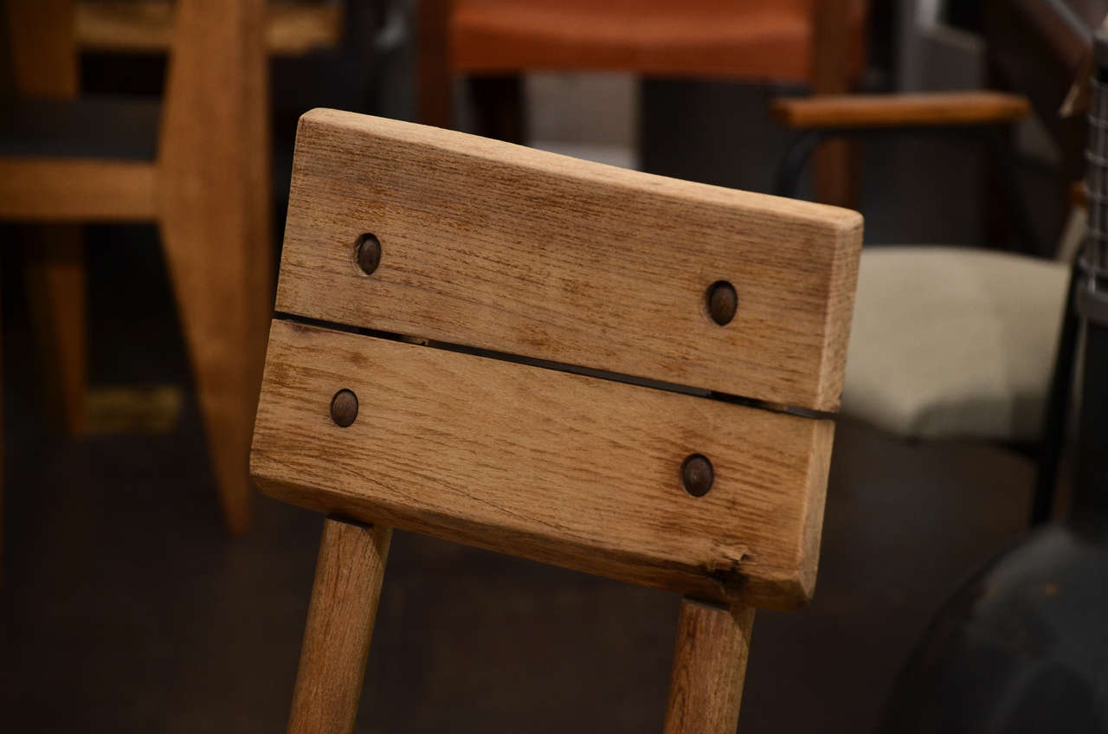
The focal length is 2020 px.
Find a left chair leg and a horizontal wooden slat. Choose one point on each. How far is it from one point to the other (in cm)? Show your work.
Left chair leg: at (60, 317), depth ≈ 329.0 cm
Horizontal wooden slat: at (565, 260), depth ≈ 137.3 cm
Difference in the image plane ≈ 81.0 cm
Depth difference = 329.0 - 137.3 = 191.7 cm
Distance = sqrt(difference in the image plane^2 + depth difference^2) = sqrt(81.0^2 + 191.7^2) = 208.1 cm
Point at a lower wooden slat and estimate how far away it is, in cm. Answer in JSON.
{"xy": [547, 462], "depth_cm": 139.6}
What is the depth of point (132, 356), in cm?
377.1
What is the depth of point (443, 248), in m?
1.39
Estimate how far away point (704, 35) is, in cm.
369.0
